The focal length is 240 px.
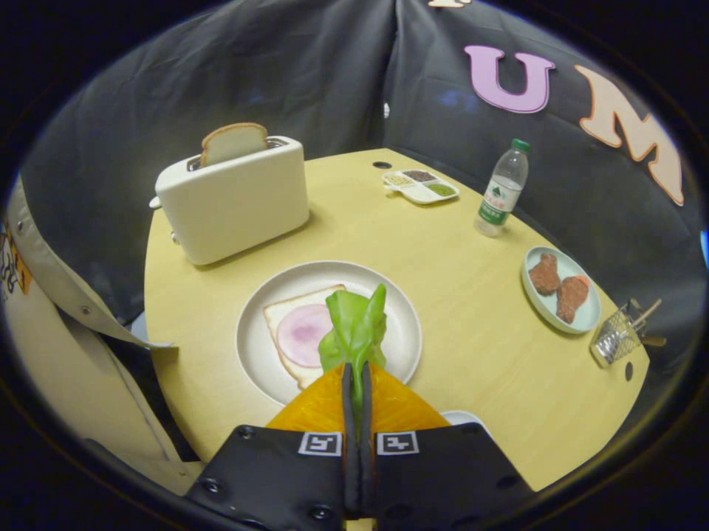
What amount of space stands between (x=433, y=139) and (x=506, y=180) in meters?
0.455

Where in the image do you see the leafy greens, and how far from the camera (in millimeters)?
(354, 328), 144 millimeters

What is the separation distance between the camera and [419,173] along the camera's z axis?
576 millimetres

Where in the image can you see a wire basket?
(617,338)

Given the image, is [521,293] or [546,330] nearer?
[546,330]

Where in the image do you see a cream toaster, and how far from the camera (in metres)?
[236,203], 0.289 metres

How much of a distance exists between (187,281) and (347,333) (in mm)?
307

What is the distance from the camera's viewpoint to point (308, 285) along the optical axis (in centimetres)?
30.3

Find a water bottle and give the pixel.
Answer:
(504,189)

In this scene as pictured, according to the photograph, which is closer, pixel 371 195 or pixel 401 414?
pixel 401 414

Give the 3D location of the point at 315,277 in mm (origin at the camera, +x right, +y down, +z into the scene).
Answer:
(-50, 18, 308)

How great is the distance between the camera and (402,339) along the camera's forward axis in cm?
25.9

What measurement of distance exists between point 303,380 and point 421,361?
0.446 feet

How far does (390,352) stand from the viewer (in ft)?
0.819

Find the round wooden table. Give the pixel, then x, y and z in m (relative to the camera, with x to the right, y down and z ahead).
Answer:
[473, 369], at (0.143, 0.143, 0.242)

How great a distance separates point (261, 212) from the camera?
1.072ft

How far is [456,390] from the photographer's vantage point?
22.3 cm

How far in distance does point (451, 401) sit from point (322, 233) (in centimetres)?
34.2

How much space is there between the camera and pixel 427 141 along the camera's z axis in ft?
2.279

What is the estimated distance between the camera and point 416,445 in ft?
0.178

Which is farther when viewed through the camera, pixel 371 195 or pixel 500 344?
pixel 371 195

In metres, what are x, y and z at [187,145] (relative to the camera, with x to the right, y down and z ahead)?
(-0.550, -0.459, 0.553)

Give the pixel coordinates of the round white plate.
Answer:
(399, 310)
